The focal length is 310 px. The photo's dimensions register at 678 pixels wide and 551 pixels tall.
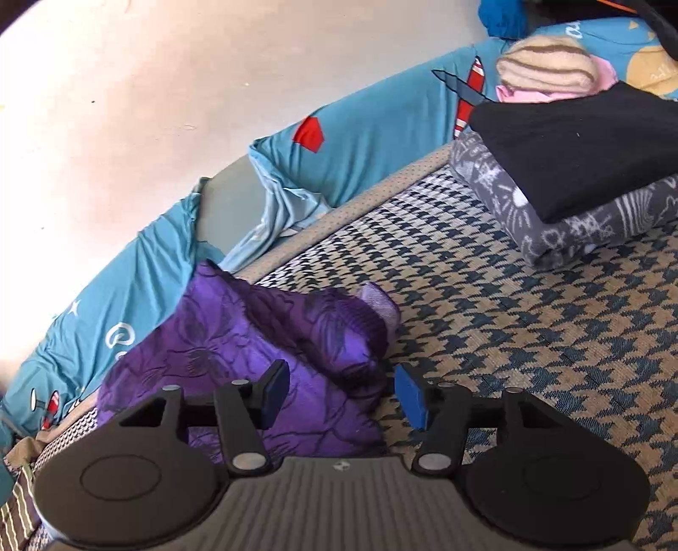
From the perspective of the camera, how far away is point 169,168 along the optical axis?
0.485 m

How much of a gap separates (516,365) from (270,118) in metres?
0.542

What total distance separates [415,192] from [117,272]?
19.97 inches

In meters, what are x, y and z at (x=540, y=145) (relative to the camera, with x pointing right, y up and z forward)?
(0.152, 0.110, 0.183)

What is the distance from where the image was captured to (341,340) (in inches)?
8.17

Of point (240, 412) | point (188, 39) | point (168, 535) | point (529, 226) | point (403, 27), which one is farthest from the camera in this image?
point (403, 27)

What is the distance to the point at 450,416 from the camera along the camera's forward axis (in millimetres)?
75

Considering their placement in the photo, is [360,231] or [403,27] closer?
[360,231]

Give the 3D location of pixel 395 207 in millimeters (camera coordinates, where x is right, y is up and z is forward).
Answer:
(74, 111, 404)

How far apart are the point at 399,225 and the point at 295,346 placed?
0.198m

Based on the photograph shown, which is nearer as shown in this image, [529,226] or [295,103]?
[529,226]

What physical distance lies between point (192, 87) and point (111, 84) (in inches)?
7.00

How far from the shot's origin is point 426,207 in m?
0.360

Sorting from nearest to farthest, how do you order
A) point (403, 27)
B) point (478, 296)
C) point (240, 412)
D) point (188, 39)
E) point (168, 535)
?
point (168, 535) < point (240, 412) < point (478, 296) < point (188, 39) < point (403, 27)

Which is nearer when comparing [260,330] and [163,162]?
[260,330]

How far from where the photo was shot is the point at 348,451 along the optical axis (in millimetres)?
146

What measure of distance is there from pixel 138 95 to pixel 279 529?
655 millimetres

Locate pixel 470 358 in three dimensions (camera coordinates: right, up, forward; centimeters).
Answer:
(8.3, -4.3, 18.5)

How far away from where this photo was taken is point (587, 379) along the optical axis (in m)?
0.123

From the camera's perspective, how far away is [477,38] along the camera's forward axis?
0.505 metres

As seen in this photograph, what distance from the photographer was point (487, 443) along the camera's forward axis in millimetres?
134

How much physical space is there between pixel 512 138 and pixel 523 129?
0.018 m

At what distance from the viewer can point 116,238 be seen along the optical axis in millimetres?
502
